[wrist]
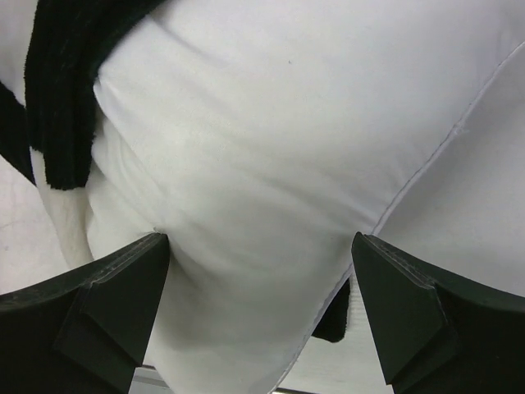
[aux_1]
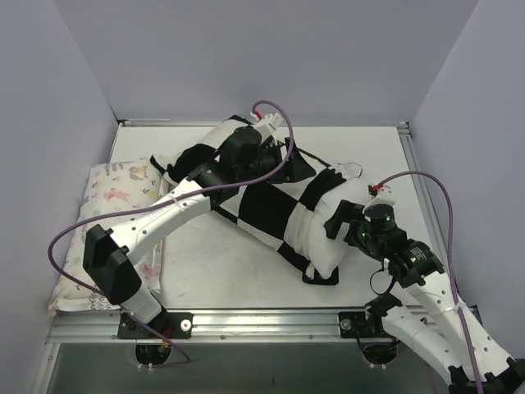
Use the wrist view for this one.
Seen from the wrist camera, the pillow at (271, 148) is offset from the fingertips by 0.7 centimeters right.
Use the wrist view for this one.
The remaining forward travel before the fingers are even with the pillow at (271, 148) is 2.6 centimeters.
